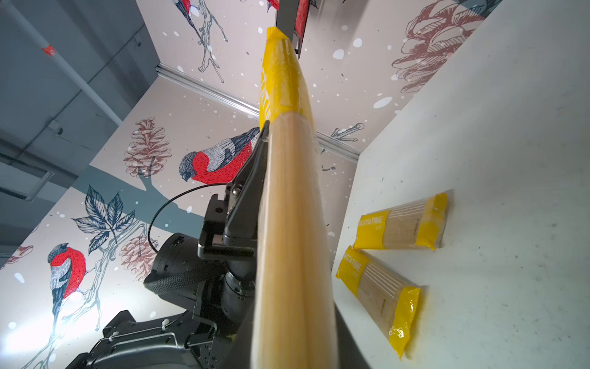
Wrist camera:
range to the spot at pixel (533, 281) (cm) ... 19.0
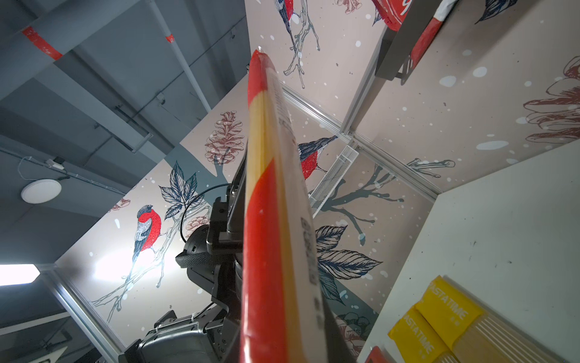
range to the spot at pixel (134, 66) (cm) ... 235.8
